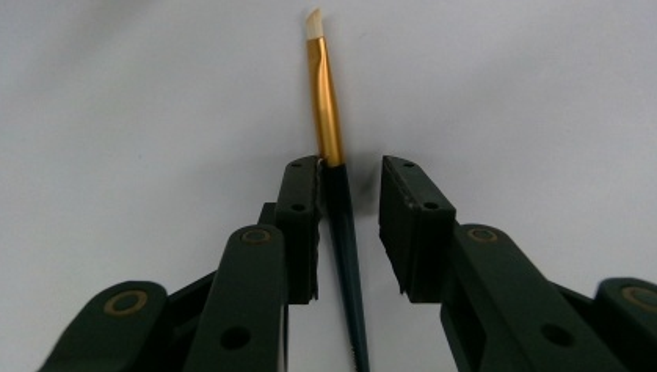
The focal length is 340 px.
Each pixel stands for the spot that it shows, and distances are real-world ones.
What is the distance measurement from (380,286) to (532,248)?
57 mm

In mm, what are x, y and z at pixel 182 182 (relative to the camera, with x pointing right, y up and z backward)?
(-46, 1, -106)

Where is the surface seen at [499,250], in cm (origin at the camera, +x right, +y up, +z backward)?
(3.4, -1.3, -6.7)

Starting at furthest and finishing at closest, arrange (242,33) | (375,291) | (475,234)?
(375,291) → (242,33) → (475,234)

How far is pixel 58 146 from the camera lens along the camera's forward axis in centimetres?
9.9

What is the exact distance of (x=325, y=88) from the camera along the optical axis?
9.4 centimetres

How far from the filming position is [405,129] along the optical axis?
0.10m

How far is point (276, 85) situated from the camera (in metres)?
0.10

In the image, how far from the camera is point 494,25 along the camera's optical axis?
0.10 meters

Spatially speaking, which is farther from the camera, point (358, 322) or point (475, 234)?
point (358, 322)

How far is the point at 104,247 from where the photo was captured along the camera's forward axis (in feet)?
0.36

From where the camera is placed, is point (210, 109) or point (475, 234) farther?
point (210, 109)

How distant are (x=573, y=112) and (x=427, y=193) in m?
0.07

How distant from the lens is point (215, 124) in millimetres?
100

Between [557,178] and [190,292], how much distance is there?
0.12 meters

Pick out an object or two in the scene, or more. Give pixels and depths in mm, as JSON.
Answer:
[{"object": "thin paintbrush", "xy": [334, 187], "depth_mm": 100}]

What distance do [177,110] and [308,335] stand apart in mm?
93

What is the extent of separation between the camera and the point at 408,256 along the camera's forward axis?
3.00 inches
